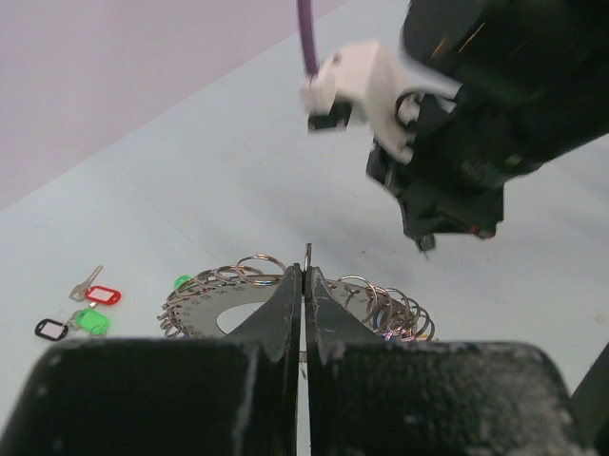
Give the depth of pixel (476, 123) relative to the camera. 8.2 inches
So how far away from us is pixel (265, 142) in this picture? 23.2 inches
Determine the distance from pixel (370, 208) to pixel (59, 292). 16.6 inches
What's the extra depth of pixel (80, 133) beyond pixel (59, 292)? 4.2 inches
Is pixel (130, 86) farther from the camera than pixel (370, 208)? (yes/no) yes
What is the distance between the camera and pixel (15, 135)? 20.8 inches
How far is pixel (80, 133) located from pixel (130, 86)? 4.3 inches
